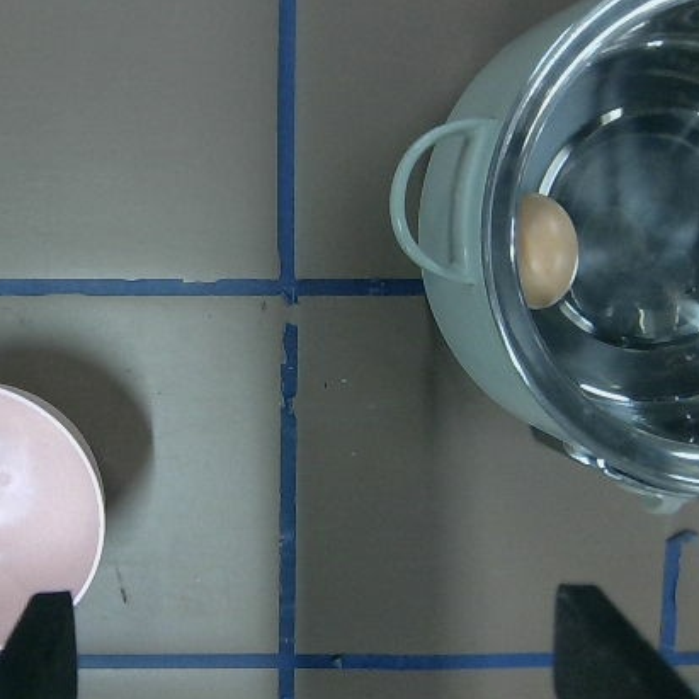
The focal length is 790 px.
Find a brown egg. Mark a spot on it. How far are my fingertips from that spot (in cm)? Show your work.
Where the fingertips would meet: at (309, 609), depth ≈ 16.0 cm
Brown egg: at (546, 247), depth ≈ 38.7 cm
Forward = object depth - fingertip depth = 38.7 - 16.0 = 22.7 cm
Right of the fingertips ≈ 13.4 cm
Down from the fingertips ≈ -9.6 cm
Straight-line distance = sqrt(forward^2 + right^2 + down^2) = sqrt(22.7^2 + 13.4^2 + (-9.6)^2) = 28.1 cm
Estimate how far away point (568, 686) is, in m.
0.14
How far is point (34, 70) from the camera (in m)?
0.45
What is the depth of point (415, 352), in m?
0.47
